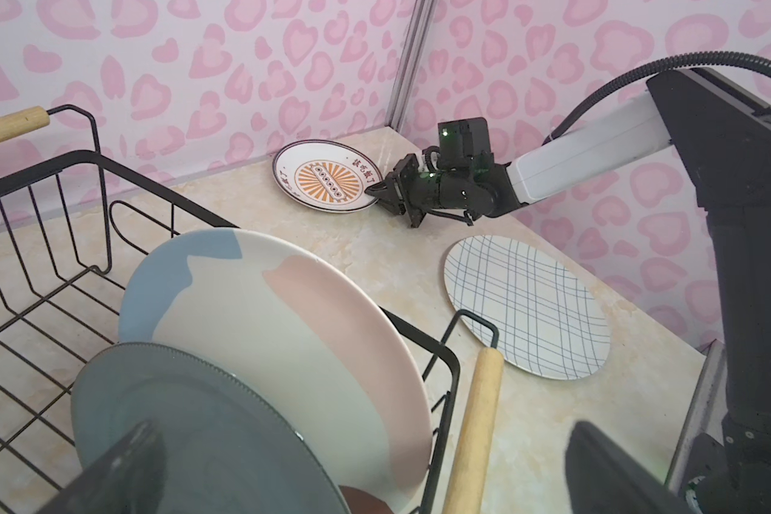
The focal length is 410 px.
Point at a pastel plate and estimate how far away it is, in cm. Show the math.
Position in the image: (286, 328)
Endpoints: (156, 257), (432, 439)
Size in the image = sqrt((432 - 156)^2 + (439 - 257)^2) = 331 px
Physical size ≈ 22.0 cm
Distance from the camera = focal length * physical size / size in the image = 410 * 22.0 / 331 = 27.3 cm
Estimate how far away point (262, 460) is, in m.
0.235
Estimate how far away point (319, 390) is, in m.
0.278
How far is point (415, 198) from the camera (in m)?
0.643
